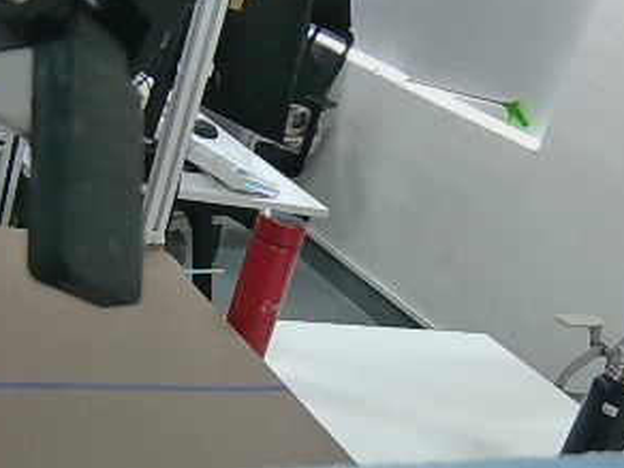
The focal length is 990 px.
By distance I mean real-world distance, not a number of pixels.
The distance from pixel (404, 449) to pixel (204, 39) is 0.6 m.
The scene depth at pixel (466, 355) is 1.6 m.
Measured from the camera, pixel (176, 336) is 1.1 m away.
